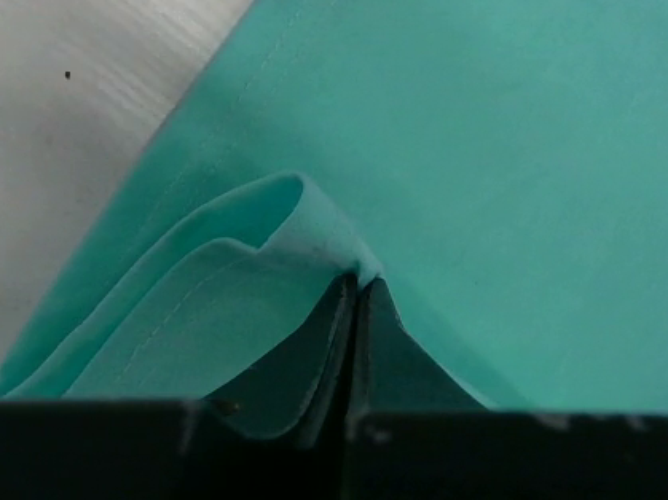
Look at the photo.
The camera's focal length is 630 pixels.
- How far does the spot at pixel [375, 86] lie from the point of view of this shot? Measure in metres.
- 0.181 m.
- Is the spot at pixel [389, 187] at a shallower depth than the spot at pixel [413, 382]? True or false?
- False.
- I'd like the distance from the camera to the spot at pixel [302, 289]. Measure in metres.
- 0.179 m.
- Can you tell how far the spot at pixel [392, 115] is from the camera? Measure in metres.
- 0.186 m.
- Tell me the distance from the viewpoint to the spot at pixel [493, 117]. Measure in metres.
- 0.201 m.
